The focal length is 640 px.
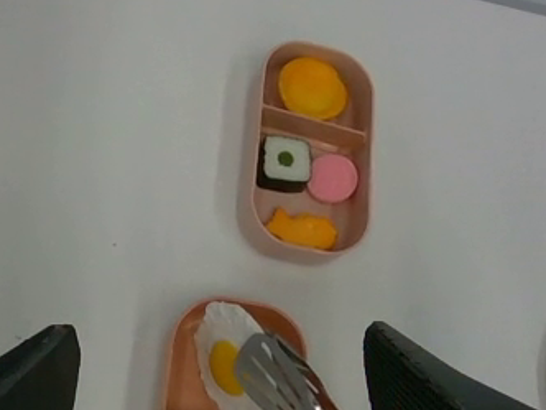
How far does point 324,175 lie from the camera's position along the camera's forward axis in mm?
556

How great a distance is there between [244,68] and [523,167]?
29.3cm

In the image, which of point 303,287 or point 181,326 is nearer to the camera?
point 181,326

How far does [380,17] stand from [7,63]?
364mm

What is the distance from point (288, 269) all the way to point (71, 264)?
176 mm

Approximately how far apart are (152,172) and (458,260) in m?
0.285

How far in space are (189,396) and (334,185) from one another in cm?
21.3

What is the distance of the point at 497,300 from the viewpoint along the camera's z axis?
0.593 metres

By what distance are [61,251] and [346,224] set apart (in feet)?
0.777

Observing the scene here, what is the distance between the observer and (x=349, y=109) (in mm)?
592

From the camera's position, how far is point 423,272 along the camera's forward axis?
1.894ft

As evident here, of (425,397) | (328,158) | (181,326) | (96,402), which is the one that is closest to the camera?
(425,397)

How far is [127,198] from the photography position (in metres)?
0.511

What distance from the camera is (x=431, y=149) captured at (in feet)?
2.063

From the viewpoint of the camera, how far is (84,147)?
51.4 centimetres

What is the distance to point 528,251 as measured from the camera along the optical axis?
24.54 inches

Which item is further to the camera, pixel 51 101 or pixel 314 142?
pixel 314 142

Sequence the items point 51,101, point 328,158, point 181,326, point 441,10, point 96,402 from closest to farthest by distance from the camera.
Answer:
1. point 96,402
2. point 181,326
3. point 51,101
4. point 328,158
5. point 441,10

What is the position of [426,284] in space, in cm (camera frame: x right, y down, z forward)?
(13.4, 7.0, 57.4)

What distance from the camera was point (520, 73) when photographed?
704 mm

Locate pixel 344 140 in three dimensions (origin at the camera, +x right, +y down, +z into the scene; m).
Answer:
(0.061, -0.055, 0.573)

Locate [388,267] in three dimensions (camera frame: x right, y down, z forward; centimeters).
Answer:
(10.0, 5.5, 56.8)
